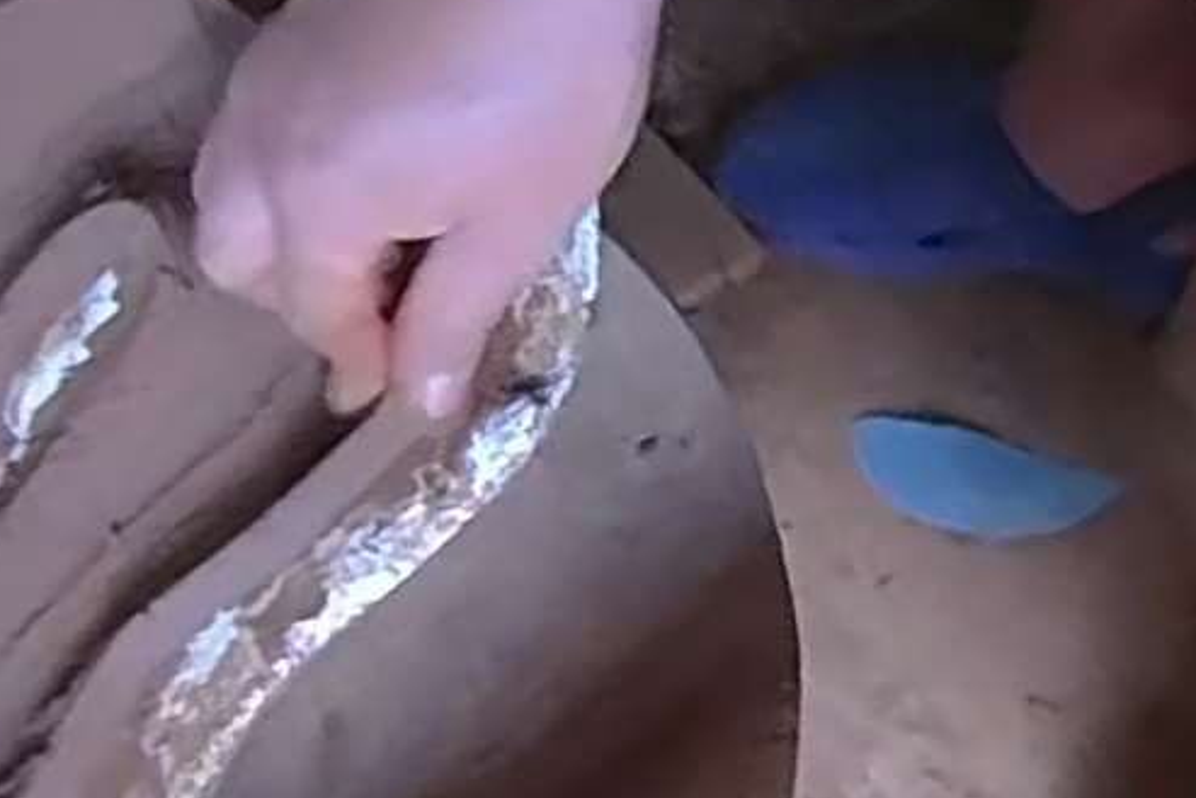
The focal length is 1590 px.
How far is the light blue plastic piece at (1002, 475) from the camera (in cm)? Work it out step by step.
Edges: (853, 419), (1108, 507)
True span: about 12.6 cm
Span in the image = sqrt((1108 - 853)^2 + (507 - 419)^2) = 270 px
Distance from the camera = focal length * true span / span in the image = 1590 * 12.6 / 270 = 74.2 cm
